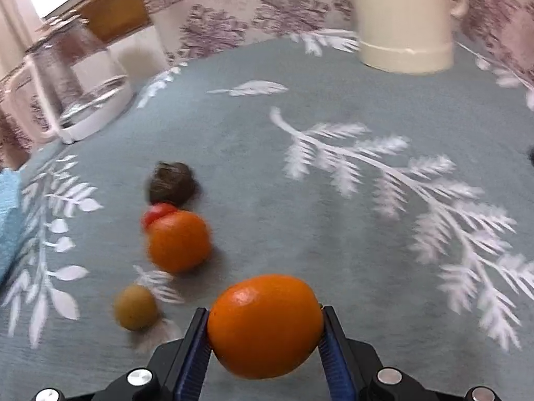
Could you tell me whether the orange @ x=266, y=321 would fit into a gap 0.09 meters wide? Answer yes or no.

Yes.

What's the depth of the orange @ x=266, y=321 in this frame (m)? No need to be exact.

0.10 meters.

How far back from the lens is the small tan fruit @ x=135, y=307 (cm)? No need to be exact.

17 centimeters.

